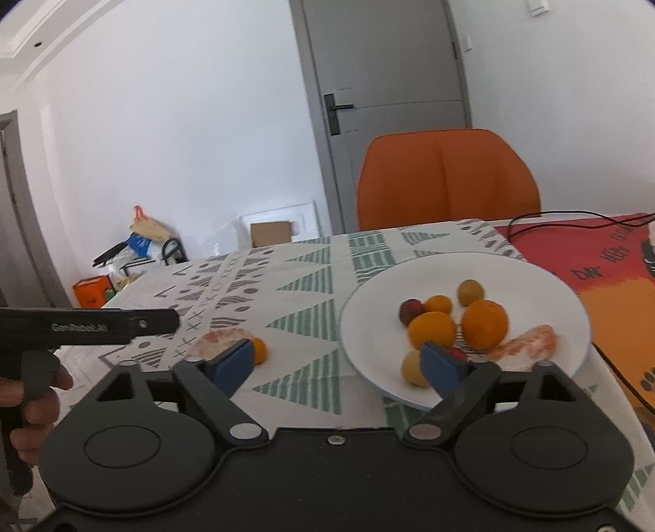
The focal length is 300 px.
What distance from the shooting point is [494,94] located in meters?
1.10

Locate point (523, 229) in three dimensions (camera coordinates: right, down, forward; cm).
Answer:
(30.8, -6.8, 43.4)

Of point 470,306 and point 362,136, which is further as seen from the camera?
point 362,136

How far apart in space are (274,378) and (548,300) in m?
0.25

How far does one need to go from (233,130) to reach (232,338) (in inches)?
63.31

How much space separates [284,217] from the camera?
5.705 feet

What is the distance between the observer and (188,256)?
74.23 inches

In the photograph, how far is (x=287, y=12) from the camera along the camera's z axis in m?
1.23

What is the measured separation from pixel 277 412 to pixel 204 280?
320 millimetres

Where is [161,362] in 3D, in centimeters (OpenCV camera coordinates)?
(-19.0, 10.0, 28.1)

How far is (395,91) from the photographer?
1.42 m

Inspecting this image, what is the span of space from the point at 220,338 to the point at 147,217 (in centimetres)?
193.4

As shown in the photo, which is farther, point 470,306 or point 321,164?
point 321,164

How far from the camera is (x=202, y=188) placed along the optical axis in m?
1.69

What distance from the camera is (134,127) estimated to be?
4.935 ft

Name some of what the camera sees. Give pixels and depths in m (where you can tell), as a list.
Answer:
- plate (369, 311): 0.267 m
- black cable (573, 215)
- loose wedge (217, 340): 0.282 m
- red-orange mat (606, 266)

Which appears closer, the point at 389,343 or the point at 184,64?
the point at 389,343

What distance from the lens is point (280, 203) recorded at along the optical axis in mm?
1728
